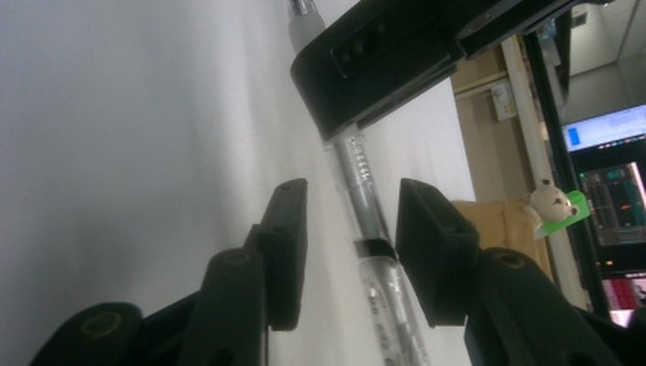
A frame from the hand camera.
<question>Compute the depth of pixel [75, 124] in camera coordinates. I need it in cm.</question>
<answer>8.9 cm.</answer>
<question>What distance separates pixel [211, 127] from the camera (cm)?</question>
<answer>12.4 cm.</answer>
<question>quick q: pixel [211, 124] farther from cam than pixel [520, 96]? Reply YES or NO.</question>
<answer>NO.</answer>
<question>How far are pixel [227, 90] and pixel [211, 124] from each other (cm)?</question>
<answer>1.9 cm.</answer>
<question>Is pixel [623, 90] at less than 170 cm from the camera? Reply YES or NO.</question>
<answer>NO.</answer>
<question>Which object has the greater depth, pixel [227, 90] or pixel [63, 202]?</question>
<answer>Pixel [227, 90].</answer>
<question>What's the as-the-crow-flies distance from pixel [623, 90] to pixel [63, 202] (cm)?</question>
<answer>443.1 cm.</answer>
